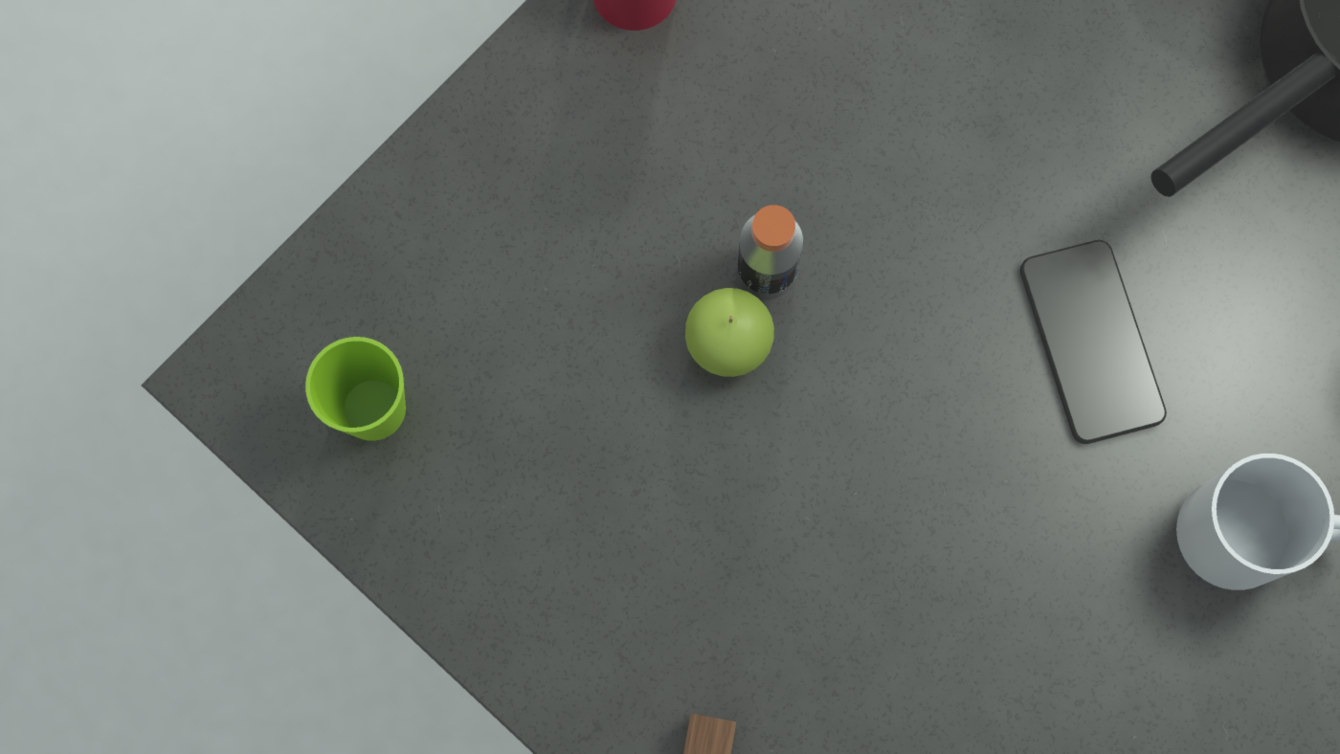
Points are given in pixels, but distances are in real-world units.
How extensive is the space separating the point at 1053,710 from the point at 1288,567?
19.1cm

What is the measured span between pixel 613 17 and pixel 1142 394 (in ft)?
1.612

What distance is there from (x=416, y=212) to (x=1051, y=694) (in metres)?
0.587

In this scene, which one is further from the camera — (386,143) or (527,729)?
(386,143)

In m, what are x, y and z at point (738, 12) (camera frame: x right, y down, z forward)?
(0.053, -0.284, 1.393)

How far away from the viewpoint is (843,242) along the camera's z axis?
1348mm

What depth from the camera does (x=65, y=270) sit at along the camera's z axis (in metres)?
2.163

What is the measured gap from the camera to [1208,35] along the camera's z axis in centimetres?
138.6

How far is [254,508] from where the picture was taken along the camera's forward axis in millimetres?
2092

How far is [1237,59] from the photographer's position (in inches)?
54.39

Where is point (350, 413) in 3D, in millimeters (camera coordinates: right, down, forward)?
(-235, 27, 1314)

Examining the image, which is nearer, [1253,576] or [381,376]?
[1253,576]

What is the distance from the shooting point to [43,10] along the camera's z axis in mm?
2245

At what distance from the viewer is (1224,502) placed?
1295 mm

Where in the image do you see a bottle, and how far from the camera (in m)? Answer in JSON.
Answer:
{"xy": [770, 253], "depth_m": 1.251}

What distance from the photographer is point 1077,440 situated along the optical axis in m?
1.307

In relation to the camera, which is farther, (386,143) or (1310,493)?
(386,143)

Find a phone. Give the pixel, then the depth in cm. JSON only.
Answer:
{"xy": [1092, 342], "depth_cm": 132.0}

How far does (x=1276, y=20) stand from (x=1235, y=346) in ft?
0.817
